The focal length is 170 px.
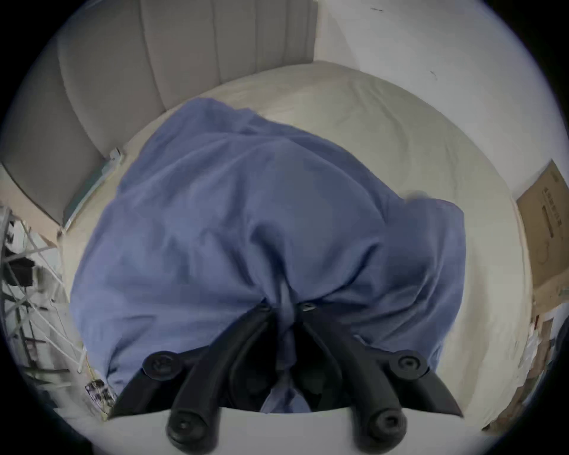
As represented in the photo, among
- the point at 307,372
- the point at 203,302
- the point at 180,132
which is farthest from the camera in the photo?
the point at 180,132

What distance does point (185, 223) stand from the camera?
4.96 inches

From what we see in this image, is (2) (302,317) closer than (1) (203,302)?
Yes

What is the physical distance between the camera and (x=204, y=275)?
114mm

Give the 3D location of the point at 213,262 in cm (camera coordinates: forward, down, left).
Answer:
(11.5, 2.5, 5.2)

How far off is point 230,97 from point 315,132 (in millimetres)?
159

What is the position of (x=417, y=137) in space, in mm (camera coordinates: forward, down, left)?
(206, -159, -231)

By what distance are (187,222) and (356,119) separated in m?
0.245

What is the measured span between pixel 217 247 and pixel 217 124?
0.516 feet

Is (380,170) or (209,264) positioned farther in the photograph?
(380,170)

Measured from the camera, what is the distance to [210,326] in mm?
101

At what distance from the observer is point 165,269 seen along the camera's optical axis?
0.119 metres

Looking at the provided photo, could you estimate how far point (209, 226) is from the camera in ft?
0.409

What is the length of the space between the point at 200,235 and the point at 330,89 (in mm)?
325

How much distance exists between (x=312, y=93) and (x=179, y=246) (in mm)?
284

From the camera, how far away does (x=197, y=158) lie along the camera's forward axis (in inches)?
5.72

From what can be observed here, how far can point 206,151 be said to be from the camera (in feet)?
0.484

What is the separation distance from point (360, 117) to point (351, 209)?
0.175 metres

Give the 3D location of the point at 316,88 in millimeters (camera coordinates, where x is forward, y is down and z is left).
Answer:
(229, -250, -57)

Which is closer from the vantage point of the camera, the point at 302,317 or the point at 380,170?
the point at 302,317

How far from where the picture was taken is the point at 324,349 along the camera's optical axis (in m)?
0.056

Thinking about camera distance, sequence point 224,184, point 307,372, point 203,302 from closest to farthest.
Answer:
point 307,372
point 203,302
point 224,184

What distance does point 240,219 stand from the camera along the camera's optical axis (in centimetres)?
12.5
